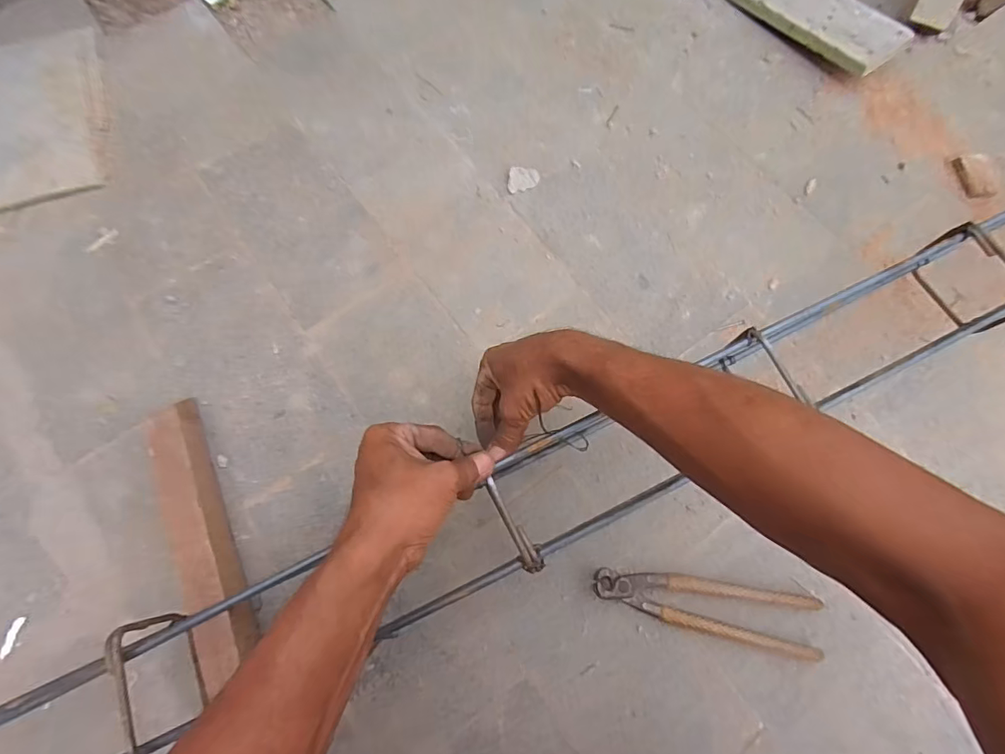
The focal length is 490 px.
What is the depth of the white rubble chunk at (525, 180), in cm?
64.0
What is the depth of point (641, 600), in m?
0.47
